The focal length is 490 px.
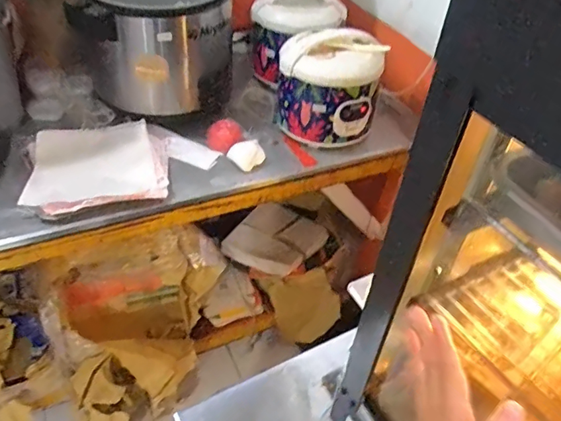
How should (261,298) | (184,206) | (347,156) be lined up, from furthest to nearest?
(261,298) → (347,156) → (184,206)

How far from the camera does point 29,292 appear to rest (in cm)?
147.9

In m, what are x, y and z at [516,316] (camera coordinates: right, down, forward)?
(0.251, 0.113, 0.527)

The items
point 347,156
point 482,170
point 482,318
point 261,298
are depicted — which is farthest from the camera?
point 261,298

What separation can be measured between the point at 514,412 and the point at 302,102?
95.0 centimetres

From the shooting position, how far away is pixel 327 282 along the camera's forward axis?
1.626 m

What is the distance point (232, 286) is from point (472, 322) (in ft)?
3.734

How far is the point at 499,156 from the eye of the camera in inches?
15.68

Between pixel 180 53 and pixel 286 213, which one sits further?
pixel 286 213

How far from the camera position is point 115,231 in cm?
109.3

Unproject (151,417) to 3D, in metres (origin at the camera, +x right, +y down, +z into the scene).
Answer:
(-0.356, 0.570, 1.363)

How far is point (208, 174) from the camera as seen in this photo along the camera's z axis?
113.1cm

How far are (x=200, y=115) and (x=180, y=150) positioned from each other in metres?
0.220

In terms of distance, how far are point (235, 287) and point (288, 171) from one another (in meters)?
0.534

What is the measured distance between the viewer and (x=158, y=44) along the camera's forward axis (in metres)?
1.235

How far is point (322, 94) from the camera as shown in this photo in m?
1.185

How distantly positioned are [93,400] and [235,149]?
776 mm

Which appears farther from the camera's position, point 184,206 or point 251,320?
point 251,320

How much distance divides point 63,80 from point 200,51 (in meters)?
0.364

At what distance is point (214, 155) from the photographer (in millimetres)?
1230

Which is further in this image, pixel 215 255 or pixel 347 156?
pixel 215 255

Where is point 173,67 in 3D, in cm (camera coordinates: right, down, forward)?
(-27.9, -37.3, 129.2)

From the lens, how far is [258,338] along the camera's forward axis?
5.671 ft
